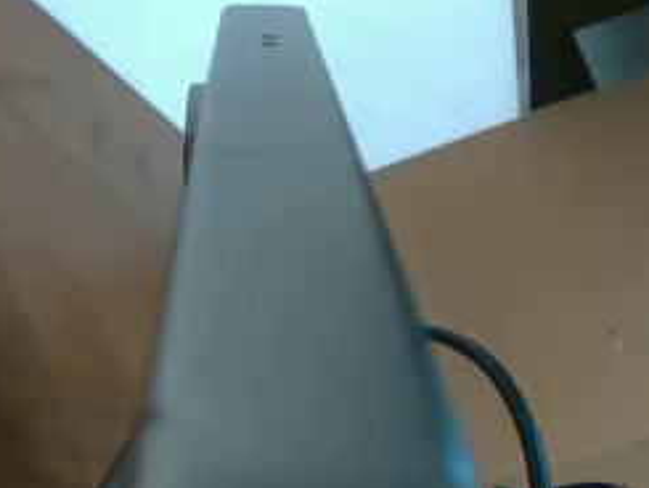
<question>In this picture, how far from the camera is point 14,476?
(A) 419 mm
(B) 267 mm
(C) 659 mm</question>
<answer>(A)</answer>
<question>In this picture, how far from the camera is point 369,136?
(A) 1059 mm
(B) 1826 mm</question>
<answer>(A)</answer>
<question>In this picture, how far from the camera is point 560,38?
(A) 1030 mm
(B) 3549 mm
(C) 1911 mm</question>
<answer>(A)</answer>
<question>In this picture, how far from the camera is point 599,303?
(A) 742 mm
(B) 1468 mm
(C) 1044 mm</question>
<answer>(C)</answer>
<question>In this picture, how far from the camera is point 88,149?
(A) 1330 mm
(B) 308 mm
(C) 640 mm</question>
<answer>(C)</answer>
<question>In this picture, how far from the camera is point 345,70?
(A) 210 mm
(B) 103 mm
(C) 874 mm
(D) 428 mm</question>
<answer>(C)</answer>
